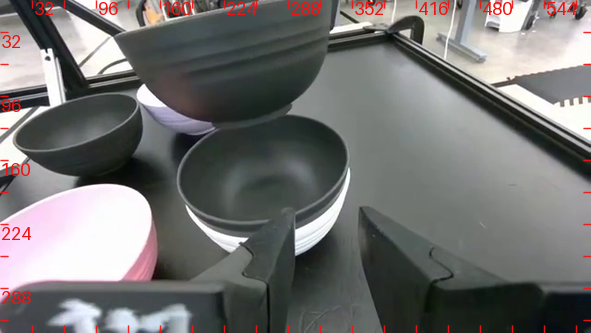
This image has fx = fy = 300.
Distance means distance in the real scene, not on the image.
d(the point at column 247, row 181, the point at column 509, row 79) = 2622 mm
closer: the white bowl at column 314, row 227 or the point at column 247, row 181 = the white bowl at column 314, row 227
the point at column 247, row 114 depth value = 190 mm
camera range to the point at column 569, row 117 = 1797 mm
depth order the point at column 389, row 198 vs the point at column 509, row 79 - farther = the point at column 509, row 79
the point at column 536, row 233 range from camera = 275 mm
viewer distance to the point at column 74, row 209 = 288 mm
